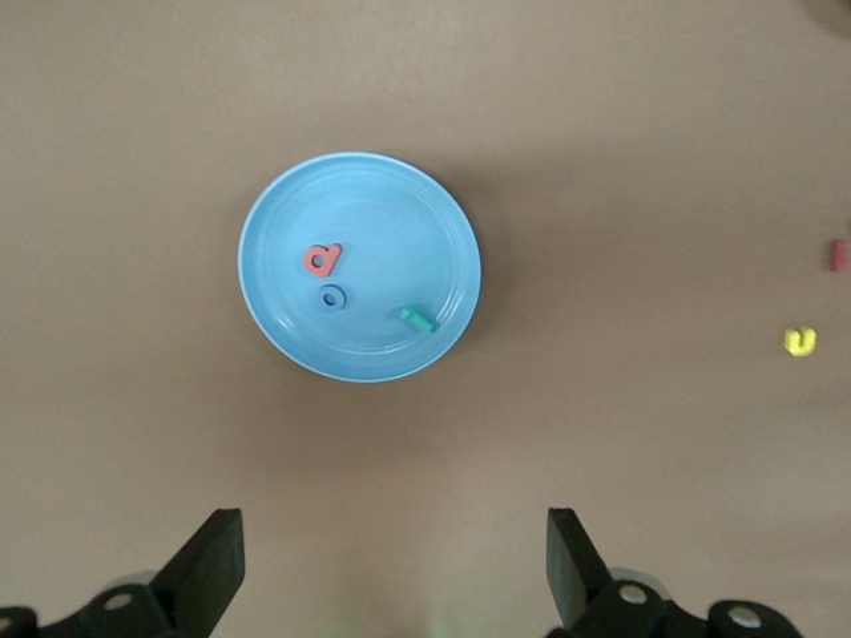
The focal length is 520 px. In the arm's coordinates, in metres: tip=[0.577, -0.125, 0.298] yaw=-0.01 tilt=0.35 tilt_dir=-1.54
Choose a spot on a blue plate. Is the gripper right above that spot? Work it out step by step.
Blue plate: pixel (408, 262)
Where the gripper would land: (411, 249)
Gap right in the picture: about -0.002 m
Gap up in the picture: about -0.011 m
Picture right, in the arm's axes = (cos(yaw), sin(yaw)) = (cos(-0.01), sin(-0.01)) = (1.000, -0.010)
Picture up, in the arm's axes = (-sin(yaw), cos(yaw)) = (0.010, 1.000)
Move = gap right * picture right + gap up * picture up = -0.002 * (1.000, -0.010) + (-0.011) * (0.010, 1.000) = (-0.002, -0.011) m
Goal = tip + move = (0.577, -0.125) + (-0.002, -0.011) = (0.575, -0.136) m
Length of the move = sqrt((-0.002)^2 + (-0.011)^2) = 0.011 m
Lined up (within 0.02 m)? 0.011 < 0.02, so yes
